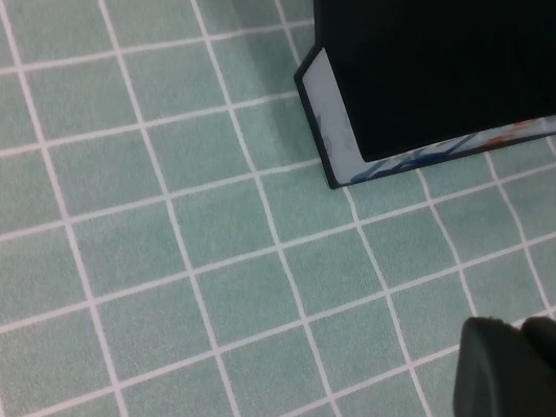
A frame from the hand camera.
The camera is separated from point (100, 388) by 29 centimetres.
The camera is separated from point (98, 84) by 33 centimetres.
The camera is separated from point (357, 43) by 34 centimetres.
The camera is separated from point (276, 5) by 38 centimetres.
